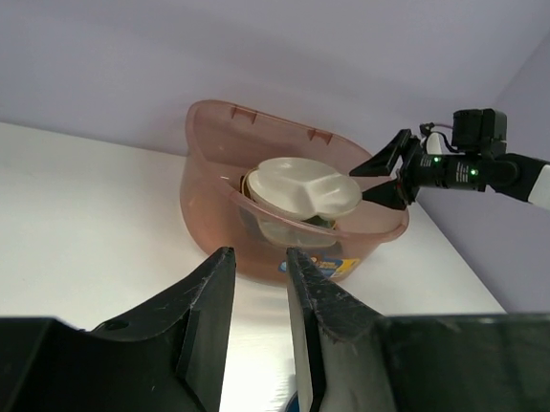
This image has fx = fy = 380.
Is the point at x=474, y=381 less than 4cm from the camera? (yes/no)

yes

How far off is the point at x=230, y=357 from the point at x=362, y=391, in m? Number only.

0.477

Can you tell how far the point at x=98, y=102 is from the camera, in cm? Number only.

67.2

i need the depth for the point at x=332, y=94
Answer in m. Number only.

0.805

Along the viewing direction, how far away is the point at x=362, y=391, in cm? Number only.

3.8

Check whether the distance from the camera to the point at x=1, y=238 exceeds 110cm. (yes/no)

no

